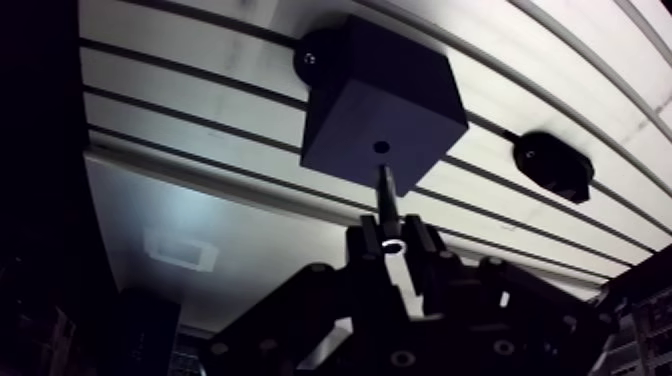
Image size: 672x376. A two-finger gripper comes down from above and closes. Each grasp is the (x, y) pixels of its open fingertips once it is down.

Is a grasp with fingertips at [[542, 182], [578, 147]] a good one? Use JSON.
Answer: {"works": true}

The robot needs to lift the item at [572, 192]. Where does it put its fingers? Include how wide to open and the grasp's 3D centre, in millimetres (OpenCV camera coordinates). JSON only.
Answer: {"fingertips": [[535, 188], [581, 137]], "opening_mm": 75, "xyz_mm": [214, -25, 300]}

